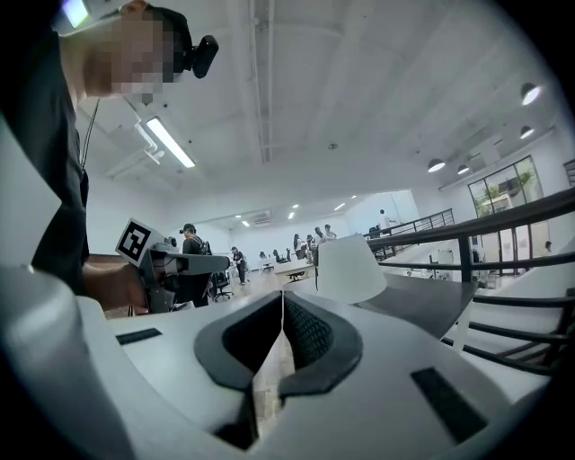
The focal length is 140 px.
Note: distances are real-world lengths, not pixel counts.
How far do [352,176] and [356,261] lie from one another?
3863 mm

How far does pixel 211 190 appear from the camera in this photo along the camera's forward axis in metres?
3.13

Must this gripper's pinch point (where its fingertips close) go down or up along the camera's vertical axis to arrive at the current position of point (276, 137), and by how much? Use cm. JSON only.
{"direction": "up", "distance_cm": 209.0}

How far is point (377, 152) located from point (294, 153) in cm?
270.2

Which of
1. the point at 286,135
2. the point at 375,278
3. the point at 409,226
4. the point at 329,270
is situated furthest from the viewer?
the point at 409,226

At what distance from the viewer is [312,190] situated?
334.7cm

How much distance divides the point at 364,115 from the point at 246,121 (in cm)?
253.4

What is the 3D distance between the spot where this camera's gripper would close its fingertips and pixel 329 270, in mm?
289

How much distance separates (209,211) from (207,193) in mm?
489

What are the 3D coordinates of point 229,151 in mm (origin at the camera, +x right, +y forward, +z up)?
(-1286, 2651, 1733)

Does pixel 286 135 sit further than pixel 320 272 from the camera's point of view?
Yes

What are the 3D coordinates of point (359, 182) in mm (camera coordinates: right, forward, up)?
(2058, 3461, 1307)

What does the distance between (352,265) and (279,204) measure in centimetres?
303.3

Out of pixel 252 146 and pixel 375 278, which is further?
pixel 252 146

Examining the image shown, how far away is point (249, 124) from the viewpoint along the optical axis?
208.9cm

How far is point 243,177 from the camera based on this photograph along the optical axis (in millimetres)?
3214

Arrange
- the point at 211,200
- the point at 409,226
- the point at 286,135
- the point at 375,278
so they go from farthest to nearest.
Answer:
the point at 409,226 → the point at 211,200 → the point at 286,135 → the point at 375,278

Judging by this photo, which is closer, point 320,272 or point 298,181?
point 320,272

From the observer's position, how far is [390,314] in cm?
42.8

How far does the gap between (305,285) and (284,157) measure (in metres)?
3.20

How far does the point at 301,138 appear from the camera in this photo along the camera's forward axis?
9.354ft

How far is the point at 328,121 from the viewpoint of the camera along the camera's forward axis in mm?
2428

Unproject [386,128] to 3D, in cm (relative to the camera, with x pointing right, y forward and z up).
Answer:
(259.1, 256.5, 260.5)

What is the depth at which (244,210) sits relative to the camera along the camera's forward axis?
3.17 metres

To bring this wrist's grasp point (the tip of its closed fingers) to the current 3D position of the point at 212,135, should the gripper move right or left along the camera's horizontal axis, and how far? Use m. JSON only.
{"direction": "left", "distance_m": 1.416}

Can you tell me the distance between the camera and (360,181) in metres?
3.46

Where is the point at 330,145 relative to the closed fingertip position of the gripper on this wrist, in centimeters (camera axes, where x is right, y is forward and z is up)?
(85.0, 223.8, 169.9)
